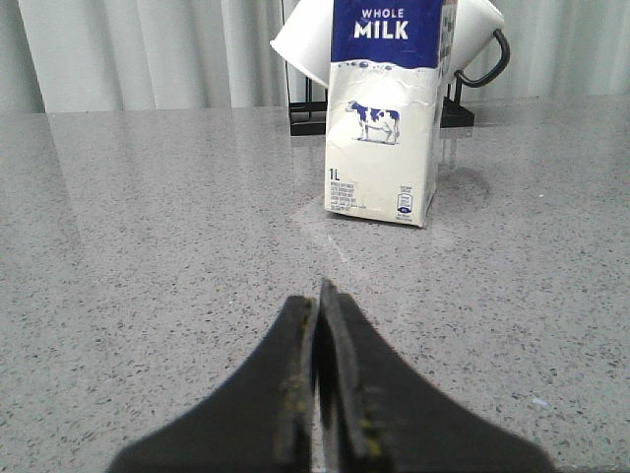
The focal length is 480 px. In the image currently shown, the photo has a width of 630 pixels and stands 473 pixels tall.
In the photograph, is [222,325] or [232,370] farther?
[222,325]

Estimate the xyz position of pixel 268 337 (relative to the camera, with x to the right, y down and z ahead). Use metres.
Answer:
(-0.009, 0.024, 0.095)

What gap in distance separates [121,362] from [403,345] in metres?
0.134

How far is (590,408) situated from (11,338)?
0.889 feet

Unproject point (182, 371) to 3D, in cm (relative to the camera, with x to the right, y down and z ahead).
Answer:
(-6.1, 7.1, 22.1)

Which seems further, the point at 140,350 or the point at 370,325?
the point at 140,350

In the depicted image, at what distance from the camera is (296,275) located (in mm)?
293

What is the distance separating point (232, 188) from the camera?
43.3 centimetres

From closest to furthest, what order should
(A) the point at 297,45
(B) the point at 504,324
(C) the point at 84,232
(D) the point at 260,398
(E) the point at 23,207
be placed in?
(D) the point at 260,398, (B) the point at 504,324, (C) the point at 84,232, (E) the point at 23,207, (A) the point at 297,45

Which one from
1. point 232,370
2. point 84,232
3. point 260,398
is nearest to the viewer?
point 260,398

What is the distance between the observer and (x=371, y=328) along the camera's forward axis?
0.327ft

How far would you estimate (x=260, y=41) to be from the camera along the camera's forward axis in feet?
2.388

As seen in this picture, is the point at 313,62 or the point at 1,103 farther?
the point at 1,103

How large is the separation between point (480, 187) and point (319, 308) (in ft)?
1.091

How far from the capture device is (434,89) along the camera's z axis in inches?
11.88

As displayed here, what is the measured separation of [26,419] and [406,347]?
0.166m

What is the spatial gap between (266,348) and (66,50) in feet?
2.519

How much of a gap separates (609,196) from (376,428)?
0.395m

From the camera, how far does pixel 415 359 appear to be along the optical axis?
0.223m

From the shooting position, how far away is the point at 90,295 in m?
0.282

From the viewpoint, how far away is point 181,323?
254 mm

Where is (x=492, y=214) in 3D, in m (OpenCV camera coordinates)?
(0.132, 0.000, 0.363)

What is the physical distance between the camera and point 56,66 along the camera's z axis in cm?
72.5
